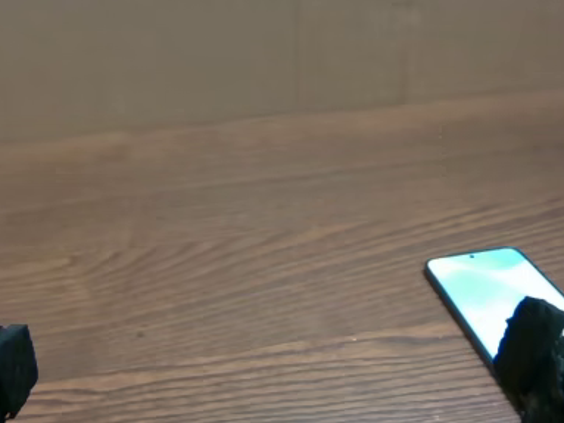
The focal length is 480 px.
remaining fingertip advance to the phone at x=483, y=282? That'd be 200 millimeters.
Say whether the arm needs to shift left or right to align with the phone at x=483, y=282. Should be right.
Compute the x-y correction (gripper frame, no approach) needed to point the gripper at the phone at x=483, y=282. Shift 163 millimeters to the right and 138 millimeters down.
